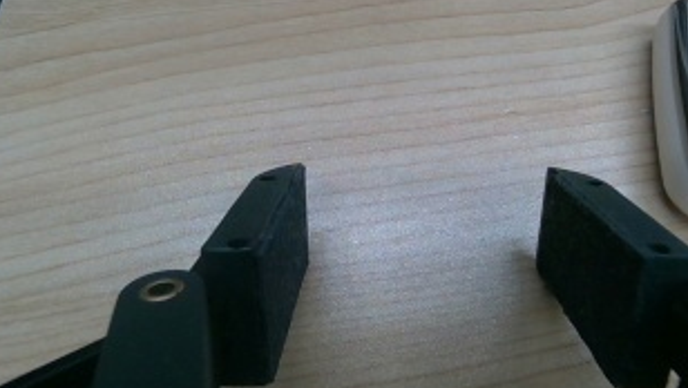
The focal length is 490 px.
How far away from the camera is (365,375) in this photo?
98 millimetres

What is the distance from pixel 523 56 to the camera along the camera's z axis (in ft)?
0.445

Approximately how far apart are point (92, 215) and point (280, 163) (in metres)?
0.045

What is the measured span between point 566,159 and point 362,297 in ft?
0.204

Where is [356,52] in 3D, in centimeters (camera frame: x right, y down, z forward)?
(0.4, -4.1, 14.0)

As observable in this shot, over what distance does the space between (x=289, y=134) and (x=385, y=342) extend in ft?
0.188

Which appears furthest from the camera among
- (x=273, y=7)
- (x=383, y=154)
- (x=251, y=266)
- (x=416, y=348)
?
(x=273, y=7)

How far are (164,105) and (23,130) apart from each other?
0.036m

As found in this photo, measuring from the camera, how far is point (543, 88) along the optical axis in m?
0.130

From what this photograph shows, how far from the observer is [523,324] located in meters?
0.100

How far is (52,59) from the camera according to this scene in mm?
143

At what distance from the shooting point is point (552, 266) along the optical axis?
9.6cm

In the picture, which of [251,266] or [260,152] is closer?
[251,266]

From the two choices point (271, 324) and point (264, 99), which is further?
point (264, 99)

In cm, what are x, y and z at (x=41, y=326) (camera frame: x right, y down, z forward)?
(-6.3, 2.8, 10.6)

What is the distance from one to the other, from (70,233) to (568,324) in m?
0.113

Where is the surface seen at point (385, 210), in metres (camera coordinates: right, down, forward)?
(0.010, 0.004, 0.115)

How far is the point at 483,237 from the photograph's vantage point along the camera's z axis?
0.110 metres

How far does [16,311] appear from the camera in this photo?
10.8 cm

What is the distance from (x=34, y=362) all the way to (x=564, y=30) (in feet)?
0.517

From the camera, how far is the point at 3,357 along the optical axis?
4.07 inches

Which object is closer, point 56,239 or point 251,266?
point 251,266

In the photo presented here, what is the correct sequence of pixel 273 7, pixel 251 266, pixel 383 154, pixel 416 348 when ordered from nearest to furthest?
pixel 251 266 < pixel 416 348 < pixel 383 154 < pixel 273 7
